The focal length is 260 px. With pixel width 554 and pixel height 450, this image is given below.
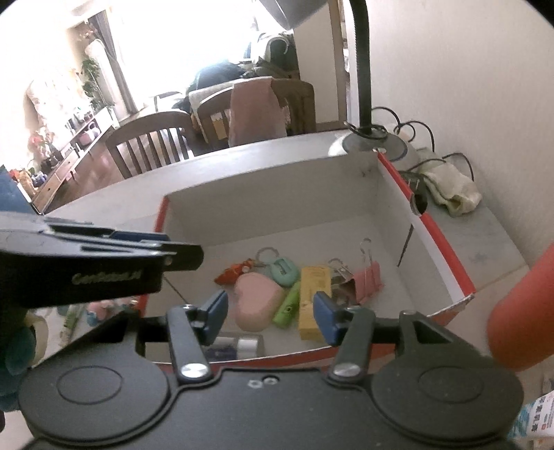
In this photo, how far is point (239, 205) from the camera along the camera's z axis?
322 mm

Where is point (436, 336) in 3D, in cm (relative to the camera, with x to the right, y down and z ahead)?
(5.6, 3.4, 7.0)

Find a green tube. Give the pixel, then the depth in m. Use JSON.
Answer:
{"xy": [289, 305], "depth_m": 0.269}

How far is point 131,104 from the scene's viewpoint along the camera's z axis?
3682 millimetres

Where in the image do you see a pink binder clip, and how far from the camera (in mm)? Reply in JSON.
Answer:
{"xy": [367, 277], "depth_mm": 256}

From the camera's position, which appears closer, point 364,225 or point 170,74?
point 364,225

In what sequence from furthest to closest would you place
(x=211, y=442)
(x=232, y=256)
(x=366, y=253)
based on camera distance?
1. (x=232, y=256)
2. (x=366, y=253)
3. (x=211, y=442)

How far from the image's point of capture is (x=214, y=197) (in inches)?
12.13

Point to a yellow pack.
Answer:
(310, 293)

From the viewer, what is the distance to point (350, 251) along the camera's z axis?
320 mm

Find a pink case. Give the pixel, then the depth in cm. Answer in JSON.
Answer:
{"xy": [256, 301], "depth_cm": 27.1}

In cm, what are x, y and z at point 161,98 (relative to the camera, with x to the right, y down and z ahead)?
(-145.7, -182.1, 282.2)

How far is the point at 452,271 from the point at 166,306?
0.869ft

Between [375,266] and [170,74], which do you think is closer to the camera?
[375,266]

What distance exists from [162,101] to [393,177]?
341.8 centimetres

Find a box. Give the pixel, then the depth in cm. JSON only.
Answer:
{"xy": [270, 194], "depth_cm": 31.6}

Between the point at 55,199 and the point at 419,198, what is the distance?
131.55 inches

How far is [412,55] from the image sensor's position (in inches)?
17.64

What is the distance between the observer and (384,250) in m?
0.311

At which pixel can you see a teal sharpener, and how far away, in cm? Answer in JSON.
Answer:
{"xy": [284, 272], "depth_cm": 30.0}

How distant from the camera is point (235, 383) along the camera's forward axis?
0.053 m

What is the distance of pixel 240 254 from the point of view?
0.346 m

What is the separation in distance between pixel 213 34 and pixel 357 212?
14.976ft
